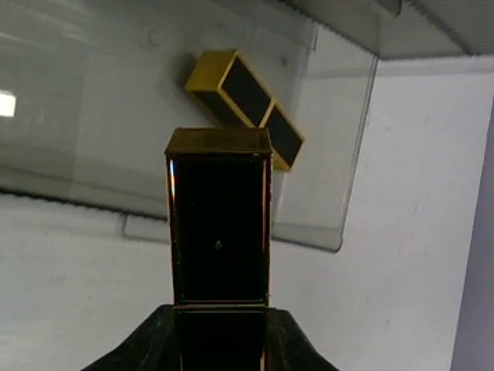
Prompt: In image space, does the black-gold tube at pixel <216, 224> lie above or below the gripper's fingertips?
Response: above

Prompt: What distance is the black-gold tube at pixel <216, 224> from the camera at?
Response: approximately 5 in

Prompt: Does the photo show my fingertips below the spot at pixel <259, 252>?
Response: yes

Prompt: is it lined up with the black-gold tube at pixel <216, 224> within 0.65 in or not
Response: no

